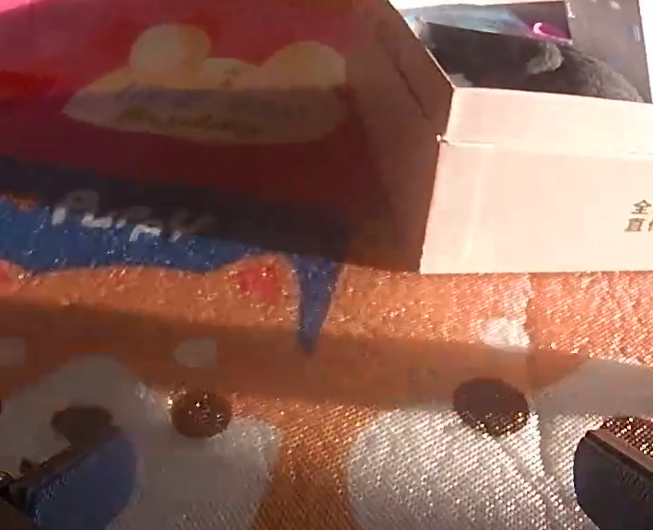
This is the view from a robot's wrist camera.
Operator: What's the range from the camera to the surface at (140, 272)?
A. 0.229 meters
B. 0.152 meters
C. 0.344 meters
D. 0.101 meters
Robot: A.
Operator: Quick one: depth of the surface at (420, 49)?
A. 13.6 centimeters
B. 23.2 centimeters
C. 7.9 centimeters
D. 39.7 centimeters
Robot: B.
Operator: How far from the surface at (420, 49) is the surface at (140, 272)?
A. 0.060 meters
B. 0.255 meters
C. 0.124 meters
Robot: C.
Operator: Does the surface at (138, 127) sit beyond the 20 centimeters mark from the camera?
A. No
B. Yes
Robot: B.
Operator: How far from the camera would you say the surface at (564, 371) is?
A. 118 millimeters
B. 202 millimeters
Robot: B.
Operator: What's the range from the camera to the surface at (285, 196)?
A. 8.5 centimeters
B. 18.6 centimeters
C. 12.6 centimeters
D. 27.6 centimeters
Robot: D.
